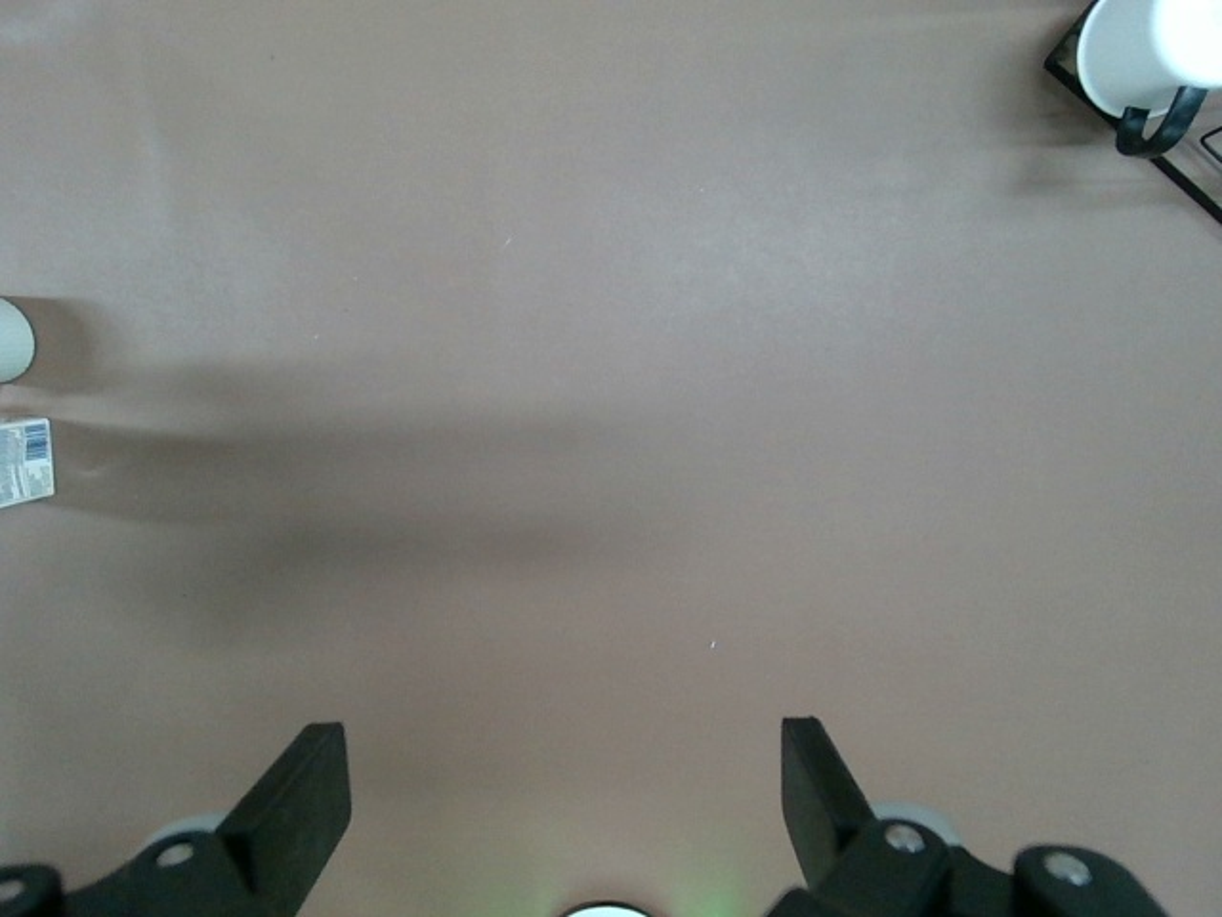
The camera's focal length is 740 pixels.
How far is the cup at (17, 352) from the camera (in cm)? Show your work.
Actual size ~ 5.7 cm
Opposite edges: (17, 310), (17, 377)
Apparent size = 377 - 310 = 67 px
Depth = focal length * actual size / apparent size = 740 * 5.7 / 67 = 63.0 cm
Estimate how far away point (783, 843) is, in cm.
71.3
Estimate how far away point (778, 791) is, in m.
0.703
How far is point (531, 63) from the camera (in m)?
0.585
